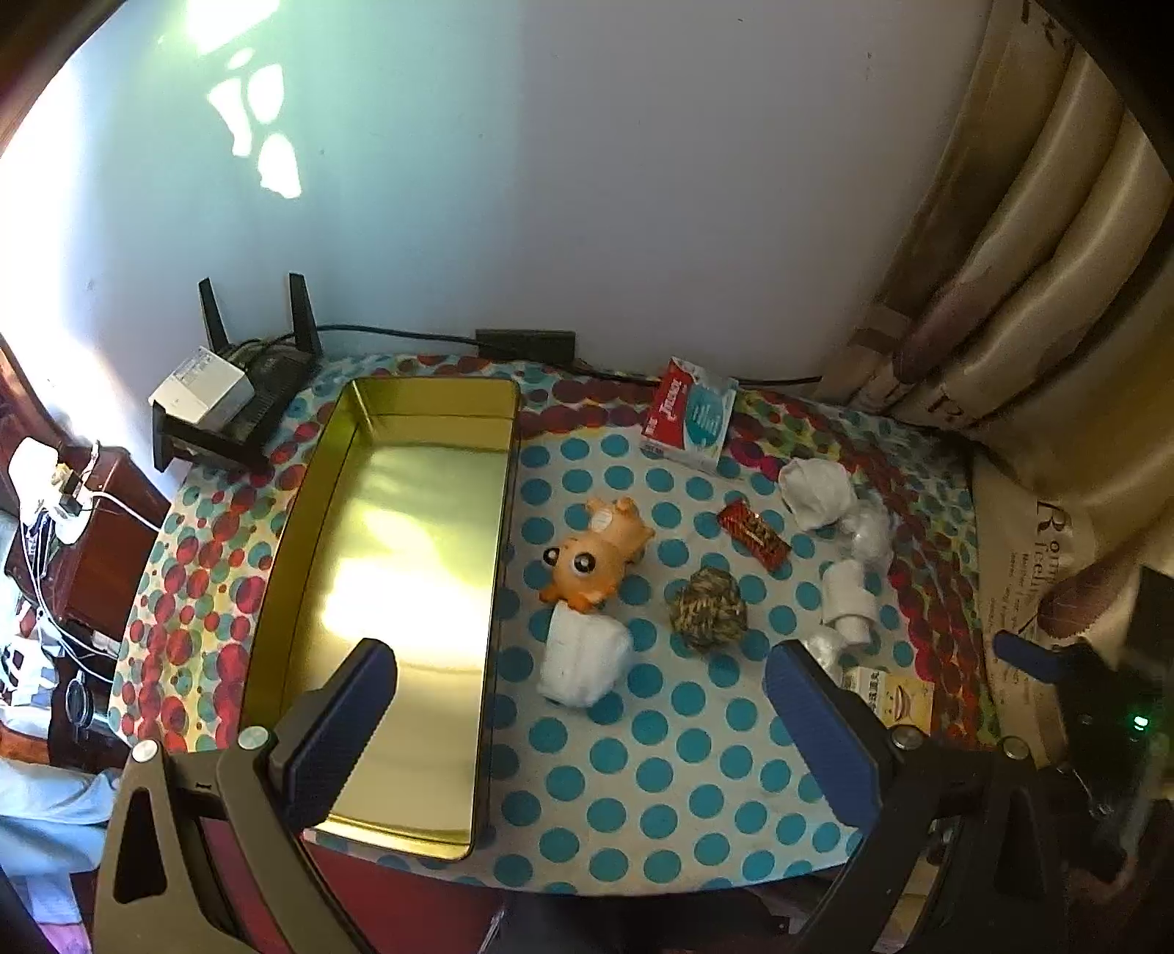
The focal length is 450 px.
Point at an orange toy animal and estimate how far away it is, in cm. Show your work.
Pixel: (588, 564)
Endpoints: (554, 602), (636, 505)
Apparent size = √((636 − 554)² + (602 − 505)²) = 127 px
Actual size ≈ 8.3 cm
Distance = focal length × actual size ÷ apparent size = 450 × 8.3 ÷ 127 = 29.4 cm
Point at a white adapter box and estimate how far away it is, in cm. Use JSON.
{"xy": [205, 389], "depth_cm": 30.6}
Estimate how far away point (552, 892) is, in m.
0.20
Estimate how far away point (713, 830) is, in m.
0.23
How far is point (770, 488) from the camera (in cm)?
37.2
